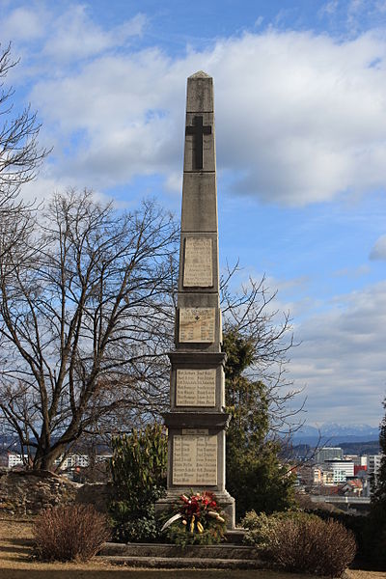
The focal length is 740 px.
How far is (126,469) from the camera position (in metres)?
13.4

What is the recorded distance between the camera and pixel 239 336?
1928cm

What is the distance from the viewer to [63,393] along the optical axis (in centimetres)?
2128

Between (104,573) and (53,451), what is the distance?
473 inches

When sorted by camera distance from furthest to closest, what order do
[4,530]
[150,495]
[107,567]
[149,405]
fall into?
[149,405]
[4,530]
[150,495]
[107,567]

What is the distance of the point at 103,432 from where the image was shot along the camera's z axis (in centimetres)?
2080

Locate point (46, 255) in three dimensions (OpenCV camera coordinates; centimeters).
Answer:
(-420, -98, 2136)

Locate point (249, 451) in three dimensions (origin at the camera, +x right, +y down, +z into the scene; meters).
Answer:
(1.27, 3.64, 16.78)

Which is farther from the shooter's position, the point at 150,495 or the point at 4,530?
the point at 4,530

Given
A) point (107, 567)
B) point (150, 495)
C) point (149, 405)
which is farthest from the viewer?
point (149, 405)

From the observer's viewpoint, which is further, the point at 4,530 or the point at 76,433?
the point at 76,433

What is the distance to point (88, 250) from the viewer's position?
71.2 ft

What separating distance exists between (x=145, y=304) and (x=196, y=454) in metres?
9.27

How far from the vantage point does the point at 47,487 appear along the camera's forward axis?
1931 cm

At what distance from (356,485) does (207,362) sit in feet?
155

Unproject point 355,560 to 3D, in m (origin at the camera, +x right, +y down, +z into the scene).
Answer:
(3.02, 5.02, 13.81)

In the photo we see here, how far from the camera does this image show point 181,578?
9289 mm

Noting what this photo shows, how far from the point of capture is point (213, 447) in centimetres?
1264

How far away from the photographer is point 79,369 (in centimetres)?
2106

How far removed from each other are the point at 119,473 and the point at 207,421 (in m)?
2.08

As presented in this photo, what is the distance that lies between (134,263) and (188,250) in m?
8.38

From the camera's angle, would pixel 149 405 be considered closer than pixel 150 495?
No

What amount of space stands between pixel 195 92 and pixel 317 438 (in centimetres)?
1225
